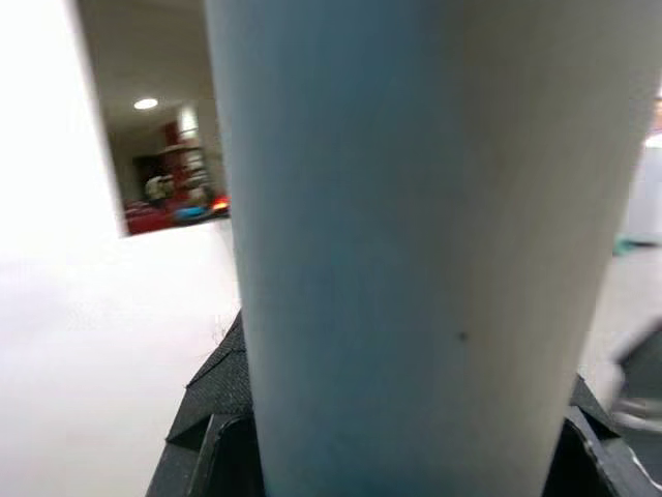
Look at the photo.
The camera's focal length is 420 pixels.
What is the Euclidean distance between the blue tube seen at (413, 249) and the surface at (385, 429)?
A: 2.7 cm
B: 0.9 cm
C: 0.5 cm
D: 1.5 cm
A
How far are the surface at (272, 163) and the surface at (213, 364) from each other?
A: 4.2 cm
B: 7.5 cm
A
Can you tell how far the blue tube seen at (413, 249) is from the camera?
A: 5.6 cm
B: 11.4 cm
A
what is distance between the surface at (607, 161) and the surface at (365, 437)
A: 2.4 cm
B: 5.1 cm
B
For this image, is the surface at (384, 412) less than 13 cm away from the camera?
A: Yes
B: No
A
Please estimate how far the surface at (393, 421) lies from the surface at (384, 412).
0.2 cm
